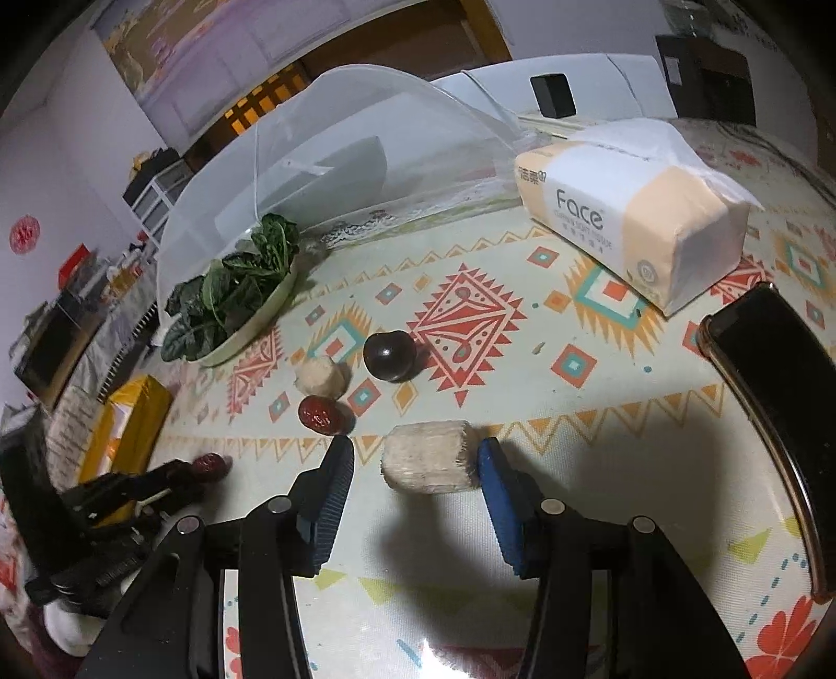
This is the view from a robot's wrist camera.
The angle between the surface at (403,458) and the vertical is 79 deg.
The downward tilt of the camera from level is 42 deg.
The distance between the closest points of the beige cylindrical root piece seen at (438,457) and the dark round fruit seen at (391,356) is 1.7 in.
